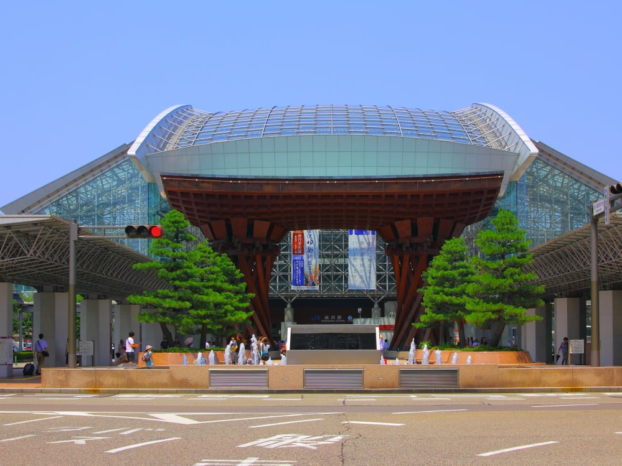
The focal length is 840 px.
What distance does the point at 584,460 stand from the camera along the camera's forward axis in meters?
12.0

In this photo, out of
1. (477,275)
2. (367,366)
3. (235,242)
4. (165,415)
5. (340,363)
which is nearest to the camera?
(165,415)

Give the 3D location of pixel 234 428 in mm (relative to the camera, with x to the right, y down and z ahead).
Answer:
(-1485, 3793, 16441)

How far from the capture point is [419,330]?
59.4m

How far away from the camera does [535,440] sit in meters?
14.2

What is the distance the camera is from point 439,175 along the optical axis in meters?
53.9

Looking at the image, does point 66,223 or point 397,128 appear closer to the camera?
point 66,223

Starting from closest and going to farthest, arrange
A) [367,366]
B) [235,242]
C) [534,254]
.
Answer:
1. [367,366]
2. [534,254]
3. [235,242]

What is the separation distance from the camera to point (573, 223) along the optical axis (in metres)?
71.7

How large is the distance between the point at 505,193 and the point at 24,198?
42591 millimetres

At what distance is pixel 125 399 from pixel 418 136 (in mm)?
41222

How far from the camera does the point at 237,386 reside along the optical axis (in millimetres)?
28569

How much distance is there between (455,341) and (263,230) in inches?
646

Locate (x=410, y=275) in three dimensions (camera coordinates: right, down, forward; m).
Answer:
(7.05, 3.00, 59.60)

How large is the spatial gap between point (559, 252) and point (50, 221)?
27305 mm

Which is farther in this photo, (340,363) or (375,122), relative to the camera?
(375,122)

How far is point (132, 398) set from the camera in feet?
84.9

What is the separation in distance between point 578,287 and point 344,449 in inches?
1705

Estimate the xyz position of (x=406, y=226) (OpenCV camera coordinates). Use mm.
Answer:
(6718, -481, 59017)

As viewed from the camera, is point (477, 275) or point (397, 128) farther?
point (397, 128)

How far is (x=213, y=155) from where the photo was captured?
6126 cm

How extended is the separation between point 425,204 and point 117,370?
31811mm

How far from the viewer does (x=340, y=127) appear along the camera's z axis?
210 feet
